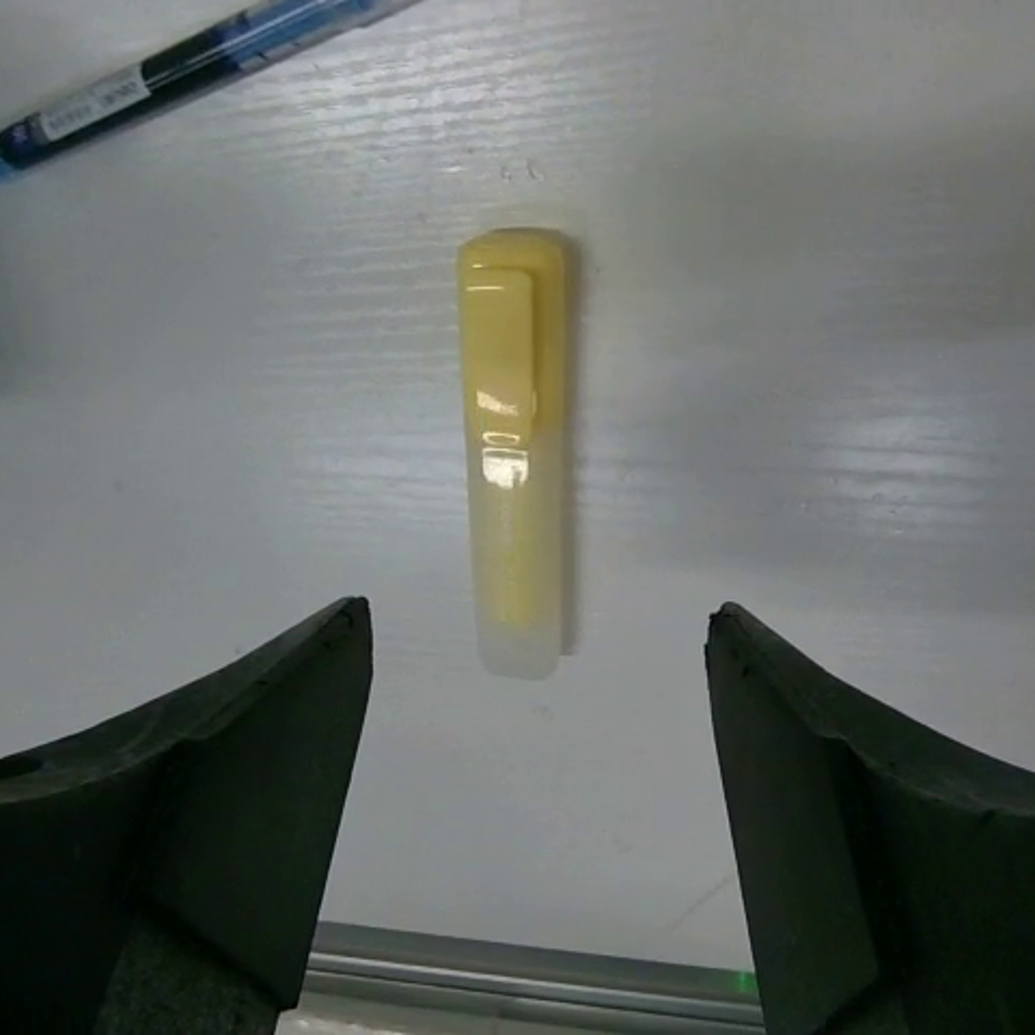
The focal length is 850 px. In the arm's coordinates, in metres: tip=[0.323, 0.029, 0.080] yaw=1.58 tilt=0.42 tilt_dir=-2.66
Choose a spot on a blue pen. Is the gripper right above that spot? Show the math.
Blue pen: pixel (162, 76)
Going straight down, the gripper lands at: (604, 456)
Error right in the image ~ -0.094 m
Error up in the image ~ 0.084 m
Image right, in the arm's axes = (cos(yaw), sin(yaw)) = (cos(1.58), sin(1.58)) = (-0.009, 1.000)
Image up, in the arm's axes = (-sin(yaw), cos(yaw)) = (-1.000, -0.009)
Move = error right * image right + error up * image up = -0.094 * (-0.009, 1.000) + 0.084 * (-1.000, -0.009) = (-0.083, -0.095) m
Target = tip + move = (0.323, 0.029) + (-0.083, -0.095) = (0.240, -0.066) m
Length of the move = sqrt((-0.083)**2 + (-0.095)**2) = 0.126 m
Lined up (within 0.02 m)? 0.126 >= 0.02, so no
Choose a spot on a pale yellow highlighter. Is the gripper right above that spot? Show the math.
Pale yellow highlighter: pixel (514, 453)
Going straight down, the gripper lands at: (604, 456)
Error right in the image ~ -0.019 m
Error up in the image ~ 0.005 m
Image right, in the arm's axes = (cos(yaw), sin(yaw)) = (cos(1.58), sin(1.58)) = (-0.009, 1.000)
Image up, in the arm's axes = (-sin(yaw), cos(yaw)) = (-1.000, -0.009)
Move = error right * image right + error up * image up = -0.019 * (-0.009, 1.000) + 0.005 * (-1.000, -0.009) = (-0.005, -0.019) m
Target = tip + move = (0.323, 0.029) + (-0.005, -0.019) = (0.318, 0.010) m
Length of the move = sqrt((-0.005)**2 + (-0.019)**2) = 0.01965 m
Lined up (within 0.02 m)? 0.01965 < 0.02, so yes
